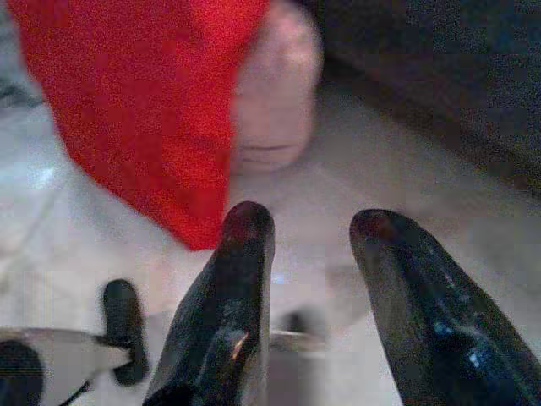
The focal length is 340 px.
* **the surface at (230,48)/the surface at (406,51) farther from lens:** surface at (406,51)
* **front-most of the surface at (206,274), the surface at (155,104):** surface at (206,274)
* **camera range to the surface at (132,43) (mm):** 352
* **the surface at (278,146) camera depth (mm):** 590
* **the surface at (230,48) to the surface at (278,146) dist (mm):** 255
